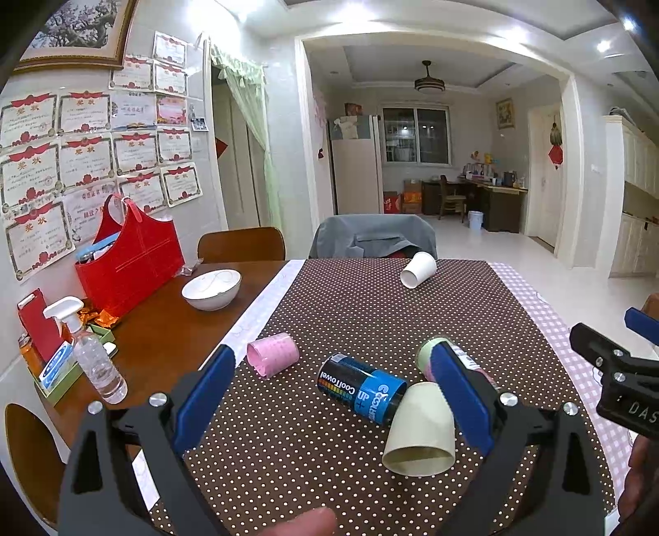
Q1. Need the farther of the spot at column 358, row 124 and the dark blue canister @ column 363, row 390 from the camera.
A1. spot at column 358, row 124

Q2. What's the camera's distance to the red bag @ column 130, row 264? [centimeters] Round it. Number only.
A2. 64

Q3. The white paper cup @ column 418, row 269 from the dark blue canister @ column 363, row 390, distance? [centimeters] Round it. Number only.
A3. 40

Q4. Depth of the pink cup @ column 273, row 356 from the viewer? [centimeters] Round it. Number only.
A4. 38

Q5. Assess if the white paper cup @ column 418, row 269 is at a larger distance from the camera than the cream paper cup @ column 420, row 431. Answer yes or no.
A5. Yes

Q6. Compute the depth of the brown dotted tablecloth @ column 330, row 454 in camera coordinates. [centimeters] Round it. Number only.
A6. 26

